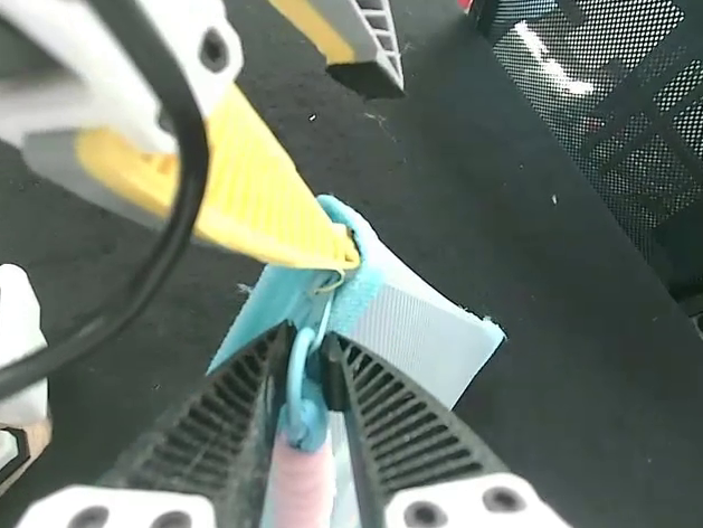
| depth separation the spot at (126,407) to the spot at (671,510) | 74 mm |
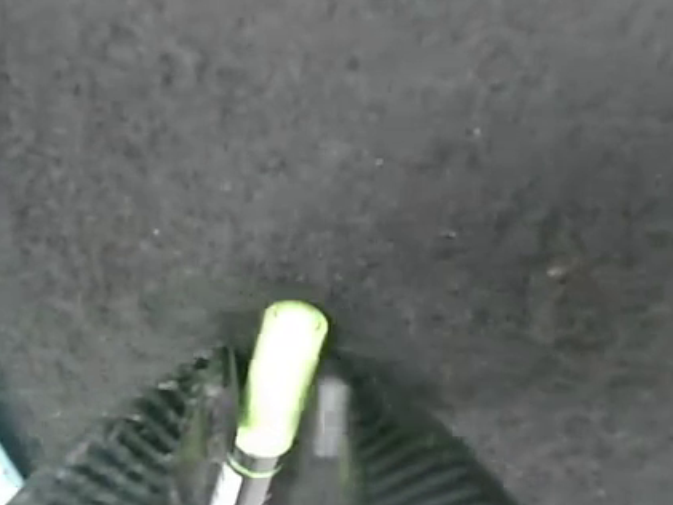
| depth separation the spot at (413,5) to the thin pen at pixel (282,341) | 26 mm |
